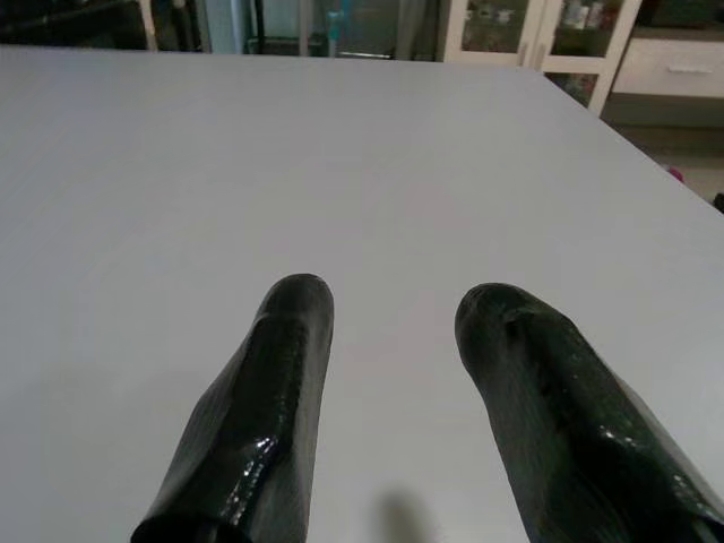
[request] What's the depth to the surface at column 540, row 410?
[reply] 6.7 centimeters
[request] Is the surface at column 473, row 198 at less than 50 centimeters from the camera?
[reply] yes
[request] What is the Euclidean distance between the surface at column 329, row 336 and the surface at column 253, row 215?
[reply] 18.7 centimeters
